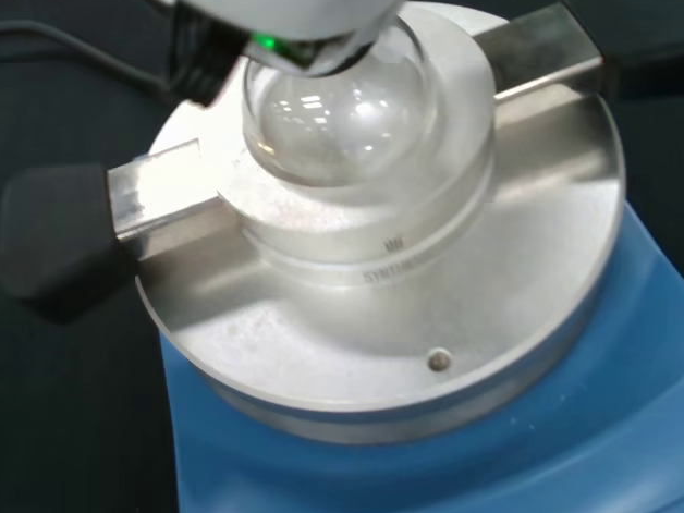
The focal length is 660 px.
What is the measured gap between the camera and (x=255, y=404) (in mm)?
184

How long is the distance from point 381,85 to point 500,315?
0.216 feet

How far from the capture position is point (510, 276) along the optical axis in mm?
176

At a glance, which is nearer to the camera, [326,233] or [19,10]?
[326,233]

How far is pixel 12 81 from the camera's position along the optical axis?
0.375 m

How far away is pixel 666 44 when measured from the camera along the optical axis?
0.561 ft

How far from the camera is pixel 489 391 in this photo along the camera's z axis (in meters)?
0.176

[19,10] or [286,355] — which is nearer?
[286,355]

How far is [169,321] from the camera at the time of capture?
0.188 meters

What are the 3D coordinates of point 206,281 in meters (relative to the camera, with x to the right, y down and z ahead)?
(-0.039, 0.007, 0.192)

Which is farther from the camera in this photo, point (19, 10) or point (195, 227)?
point (19, 10)

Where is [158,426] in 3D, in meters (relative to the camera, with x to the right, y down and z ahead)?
(-0.070, 0.065, 0.256)

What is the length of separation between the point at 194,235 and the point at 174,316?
2.3 centimetres

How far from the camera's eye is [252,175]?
17.7 cm

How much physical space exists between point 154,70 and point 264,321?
22.8 cm

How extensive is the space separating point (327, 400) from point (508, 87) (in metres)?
0.096

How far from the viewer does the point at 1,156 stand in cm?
34.7

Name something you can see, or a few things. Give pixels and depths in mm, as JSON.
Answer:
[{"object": "round-bottom flask", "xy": [342, 115], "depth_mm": 165}, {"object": "metal heating block", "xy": [389, 245], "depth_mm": 173}]
